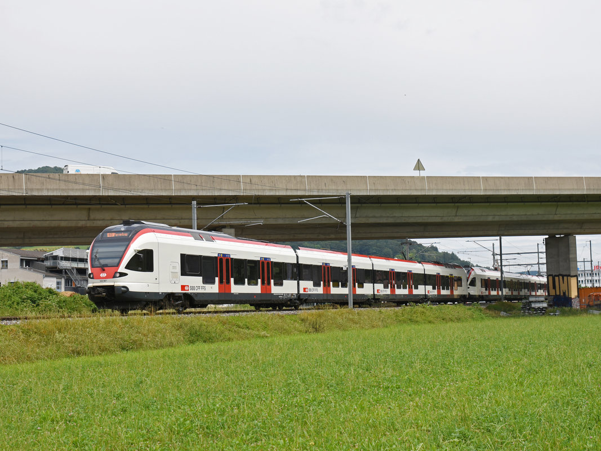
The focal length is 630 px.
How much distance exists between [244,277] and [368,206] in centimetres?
1590

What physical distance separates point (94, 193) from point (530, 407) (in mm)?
30996

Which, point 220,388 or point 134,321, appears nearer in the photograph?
point 220,388

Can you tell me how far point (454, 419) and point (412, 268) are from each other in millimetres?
38584

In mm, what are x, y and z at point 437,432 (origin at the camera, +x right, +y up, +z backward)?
(1538, -2316, -7043)

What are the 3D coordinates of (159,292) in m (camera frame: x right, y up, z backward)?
(-5.39, -2.58, -24.12)

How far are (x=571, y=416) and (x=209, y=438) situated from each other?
431 cm

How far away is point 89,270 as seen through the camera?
2364 centimetres

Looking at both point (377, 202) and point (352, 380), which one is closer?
point (352, 380)

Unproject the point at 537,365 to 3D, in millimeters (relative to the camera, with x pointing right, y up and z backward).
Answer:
(4560, -2687, -12130)

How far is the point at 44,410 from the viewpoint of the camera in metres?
8.91

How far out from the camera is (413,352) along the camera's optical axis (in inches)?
593

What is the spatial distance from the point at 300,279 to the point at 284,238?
51.5 feet

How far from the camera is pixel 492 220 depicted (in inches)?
1745

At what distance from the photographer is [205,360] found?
14.3 meters

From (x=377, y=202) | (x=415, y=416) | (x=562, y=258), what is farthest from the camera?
(x=562, y=258)

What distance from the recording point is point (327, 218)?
42559 mm

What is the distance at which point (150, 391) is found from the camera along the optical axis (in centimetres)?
1008

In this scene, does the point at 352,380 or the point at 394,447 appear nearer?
the point at 394,447

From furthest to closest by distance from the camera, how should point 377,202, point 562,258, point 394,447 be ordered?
point 562,258
point 377,202
point 394,447

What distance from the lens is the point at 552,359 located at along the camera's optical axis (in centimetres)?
1313

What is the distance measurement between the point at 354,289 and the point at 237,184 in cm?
957

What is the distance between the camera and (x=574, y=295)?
55914 mm
